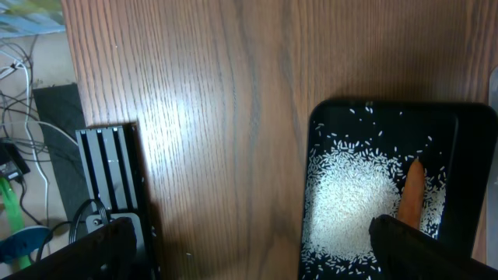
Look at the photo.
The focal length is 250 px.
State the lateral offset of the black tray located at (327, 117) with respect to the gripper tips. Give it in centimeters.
right: 8.8 cm
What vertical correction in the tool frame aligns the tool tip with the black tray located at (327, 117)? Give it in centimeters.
down: 3.2 cm
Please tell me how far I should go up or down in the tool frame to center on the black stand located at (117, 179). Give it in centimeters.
down: 10.6 cm
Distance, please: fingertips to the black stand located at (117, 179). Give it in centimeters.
26.8 cm
